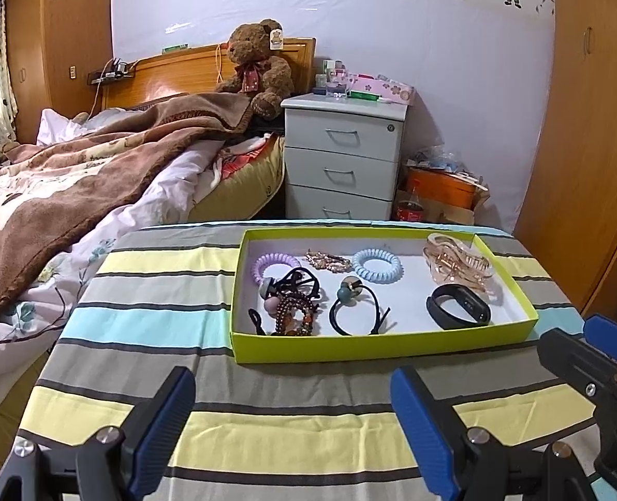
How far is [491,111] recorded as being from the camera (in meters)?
1.146

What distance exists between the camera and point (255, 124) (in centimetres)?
111.4

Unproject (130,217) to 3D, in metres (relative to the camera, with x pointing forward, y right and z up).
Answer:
(0.540, -0.337, 0.071)

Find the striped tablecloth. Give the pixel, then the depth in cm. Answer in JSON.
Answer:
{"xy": [276, 442], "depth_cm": 17.8}

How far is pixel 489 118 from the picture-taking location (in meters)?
1.163

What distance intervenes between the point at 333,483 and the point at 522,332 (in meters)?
0.217

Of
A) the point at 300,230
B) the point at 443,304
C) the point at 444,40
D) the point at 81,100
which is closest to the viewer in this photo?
the point at 443,304

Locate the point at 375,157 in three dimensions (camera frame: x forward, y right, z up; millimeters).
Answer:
(992, 218, 304)

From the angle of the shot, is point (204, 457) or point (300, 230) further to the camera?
point (300, 230)

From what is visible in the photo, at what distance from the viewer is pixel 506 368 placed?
23.2cm

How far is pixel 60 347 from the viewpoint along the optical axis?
21.9cm

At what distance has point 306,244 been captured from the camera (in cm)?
34.9

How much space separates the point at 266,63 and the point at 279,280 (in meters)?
1.098

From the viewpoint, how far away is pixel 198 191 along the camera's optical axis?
0.787 meters

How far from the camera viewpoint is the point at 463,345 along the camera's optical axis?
0.241 meters

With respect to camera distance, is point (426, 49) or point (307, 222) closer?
point (307, 222)

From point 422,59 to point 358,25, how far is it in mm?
321

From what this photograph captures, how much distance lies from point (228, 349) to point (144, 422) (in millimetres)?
175
